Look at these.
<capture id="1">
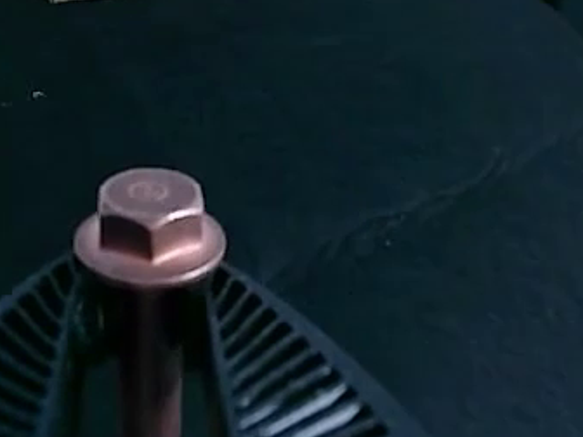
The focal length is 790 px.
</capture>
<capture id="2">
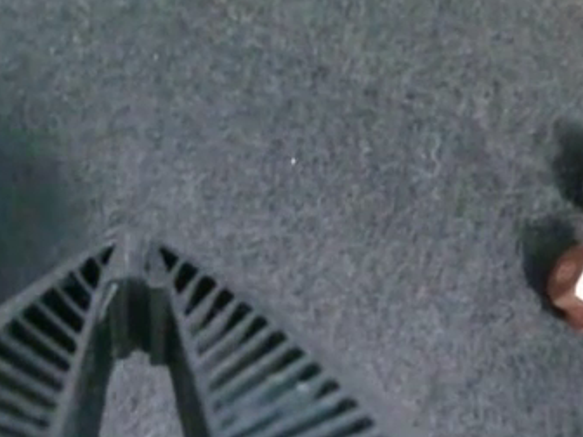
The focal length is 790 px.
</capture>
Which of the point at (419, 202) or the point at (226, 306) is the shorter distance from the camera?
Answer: The point at (226, 306).
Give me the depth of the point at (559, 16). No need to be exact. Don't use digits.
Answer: Nineteen centimetres.
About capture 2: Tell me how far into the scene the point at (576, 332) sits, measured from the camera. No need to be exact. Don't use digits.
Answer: Eighteen centimetres.
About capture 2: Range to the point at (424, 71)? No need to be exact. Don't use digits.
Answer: Eighteen centimetres.
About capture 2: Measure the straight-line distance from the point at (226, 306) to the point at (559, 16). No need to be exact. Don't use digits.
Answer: Thirteen centimetres.
